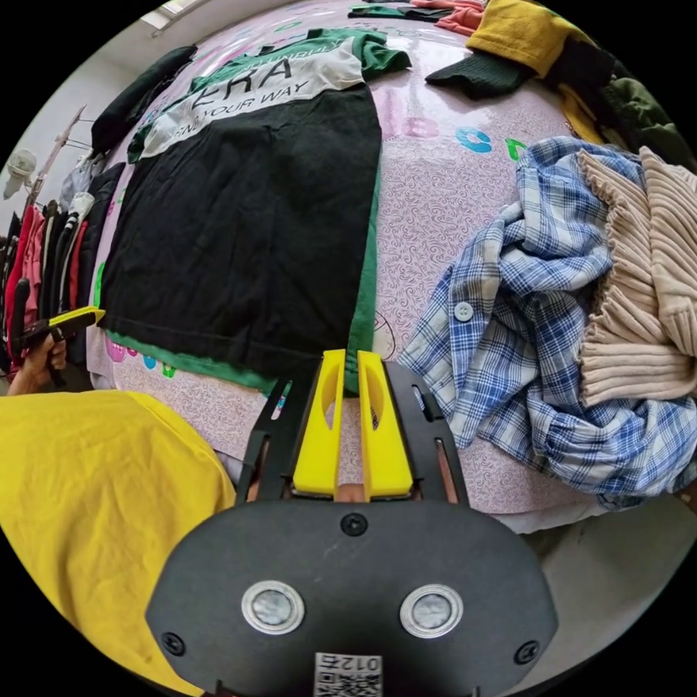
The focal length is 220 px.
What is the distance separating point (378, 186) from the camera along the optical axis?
22.0cm

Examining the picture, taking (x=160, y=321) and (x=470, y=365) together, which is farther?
(x=160, y=321)

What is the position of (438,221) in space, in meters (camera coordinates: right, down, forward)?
(0.101, -0.142, 0.216)

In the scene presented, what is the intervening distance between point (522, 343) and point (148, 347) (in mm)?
545

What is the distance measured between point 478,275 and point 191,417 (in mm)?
399

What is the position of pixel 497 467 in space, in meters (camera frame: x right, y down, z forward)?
(0.176, 0.139, 0.207)

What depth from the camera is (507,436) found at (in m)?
0.201

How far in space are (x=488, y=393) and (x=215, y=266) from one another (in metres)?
0.360

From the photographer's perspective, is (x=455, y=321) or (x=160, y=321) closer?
(x=455, y=321)

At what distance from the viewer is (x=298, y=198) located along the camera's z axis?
0.772ft

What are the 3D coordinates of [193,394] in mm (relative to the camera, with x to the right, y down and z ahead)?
(-226, 67, 274)

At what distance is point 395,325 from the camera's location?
8.84 inches

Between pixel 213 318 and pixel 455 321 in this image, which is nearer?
pixel 455 321

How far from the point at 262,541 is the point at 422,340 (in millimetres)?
200

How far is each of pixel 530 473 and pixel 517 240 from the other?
0.267 meters

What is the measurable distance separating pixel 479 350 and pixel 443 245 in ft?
0.389

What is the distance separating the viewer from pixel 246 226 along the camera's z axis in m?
0.251

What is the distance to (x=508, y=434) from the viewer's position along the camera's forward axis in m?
0.201

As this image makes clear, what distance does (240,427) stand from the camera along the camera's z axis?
0.849 ft

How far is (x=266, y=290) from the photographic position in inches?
9.65

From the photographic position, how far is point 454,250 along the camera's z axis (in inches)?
8.49
